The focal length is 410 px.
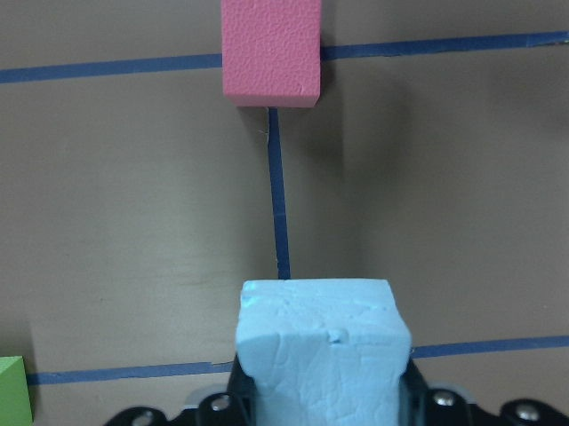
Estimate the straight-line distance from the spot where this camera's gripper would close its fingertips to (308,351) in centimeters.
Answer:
3.3

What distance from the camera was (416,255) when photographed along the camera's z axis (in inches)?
12.81

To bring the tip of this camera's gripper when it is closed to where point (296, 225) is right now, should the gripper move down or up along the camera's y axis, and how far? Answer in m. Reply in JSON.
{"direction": "up", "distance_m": 0.049}

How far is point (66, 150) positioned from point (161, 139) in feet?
0.24

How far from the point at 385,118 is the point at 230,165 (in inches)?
4.81

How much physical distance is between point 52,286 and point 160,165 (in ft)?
0.43

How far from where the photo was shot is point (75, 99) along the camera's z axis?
1.002 feet

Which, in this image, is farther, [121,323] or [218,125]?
[121,323]

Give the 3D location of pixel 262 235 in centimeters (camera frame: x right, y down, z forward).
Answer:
(-1.9, 1.6, 32.2)

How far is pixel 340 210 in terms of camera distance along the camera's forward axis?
12.59 inches

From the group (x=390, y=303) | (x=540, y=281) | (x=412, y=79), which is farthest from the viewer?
(x=540, y=281)

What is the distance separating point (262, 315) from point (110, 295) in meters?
0.23

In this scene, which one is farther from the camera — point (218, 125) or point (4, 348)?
point (4, 348)

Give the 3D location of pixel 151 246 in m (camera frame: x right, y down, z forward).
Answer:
(-0.106, 0.025, 0.322)

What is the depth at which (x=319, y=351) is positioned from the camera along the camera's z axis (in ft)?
0.43

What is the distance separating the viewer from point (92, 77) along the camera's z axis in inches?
11.95

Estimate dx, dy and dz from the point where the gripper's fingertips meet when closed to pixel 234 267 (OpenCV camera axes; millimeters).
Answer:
(-54, -16, 165)

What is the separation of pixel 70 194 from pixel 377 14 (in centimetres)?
26.6

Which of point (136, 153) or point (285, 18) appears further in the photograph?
point (136, 153)

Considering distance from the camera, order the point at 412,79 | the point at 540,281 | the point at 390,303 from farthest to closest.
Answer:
the point at 540,281 > the point at 412,79 > the point at 390,303

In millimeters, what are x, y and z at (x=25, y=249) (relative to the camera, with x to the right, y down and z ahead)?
(-204, 27, 321)

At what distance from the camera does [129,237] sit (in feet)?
1.05

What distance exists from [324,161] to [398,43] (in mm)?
101

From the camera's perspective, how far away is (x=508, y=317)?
0.33 m

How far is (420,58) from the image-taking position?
305mm

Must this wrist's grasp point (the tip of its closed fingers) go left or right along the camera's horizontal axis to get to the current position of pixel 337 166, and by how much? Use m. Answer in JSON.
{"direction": "right", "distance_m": 0.026}

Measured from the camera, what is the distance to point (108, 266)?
1.062ft
